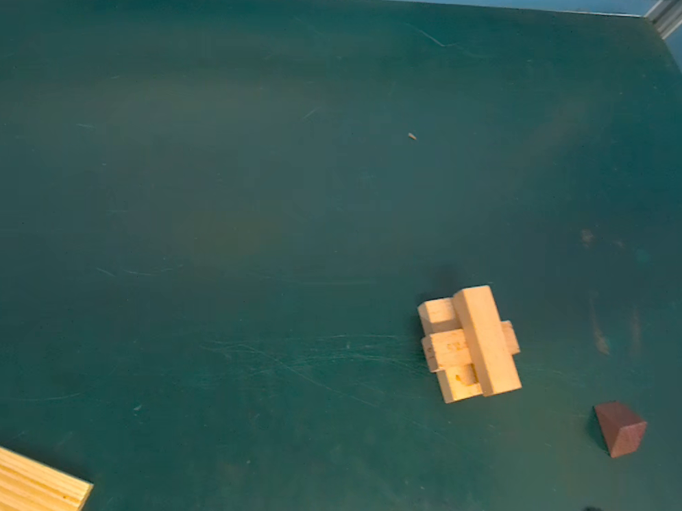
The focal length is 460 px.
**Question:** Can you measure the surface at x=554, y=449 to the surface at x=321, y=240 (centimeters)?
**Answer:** Somewhere around 24.5 cm.

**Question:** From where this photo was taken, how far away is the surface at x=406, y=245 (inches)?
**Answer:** About 15.6 in from the camera.

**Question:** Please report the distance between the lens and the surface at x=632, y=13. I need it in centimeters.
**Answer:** Somewhere near 65.5 cm.

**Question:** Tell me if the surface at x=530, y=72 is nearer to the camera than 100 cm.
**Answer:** Yes.

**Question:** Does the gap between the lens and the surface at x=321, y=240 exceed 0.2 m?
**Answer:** Yes.

